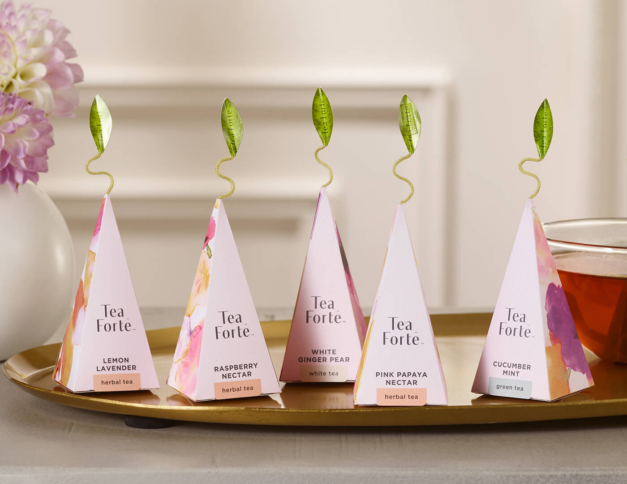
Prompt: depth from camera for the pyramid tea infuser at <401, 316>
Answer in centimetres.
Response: 50.8 cm

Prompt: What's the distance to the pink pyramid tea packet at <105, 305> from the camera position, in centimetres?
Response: 53.0 cm

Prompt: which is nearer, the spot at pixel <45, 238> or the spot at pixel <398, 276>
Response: the spot at pixel <398, 276>

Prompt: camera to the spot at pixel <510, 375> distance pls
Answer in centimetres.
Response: 51.3 cm

